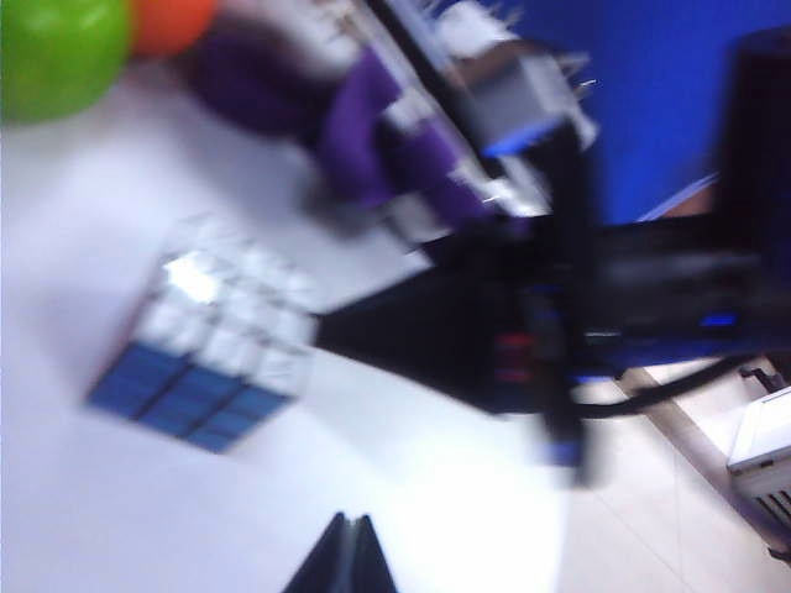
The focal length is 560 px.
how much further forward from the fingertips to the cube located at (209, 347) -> Roughly 8.6 centimeters
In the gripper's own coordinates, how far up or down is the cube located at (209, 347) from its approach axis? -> 2.3 centimeters down
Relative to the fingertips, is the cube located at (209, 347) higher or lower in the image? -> Higher
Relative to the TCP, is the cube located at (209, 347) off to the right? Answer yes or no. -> No
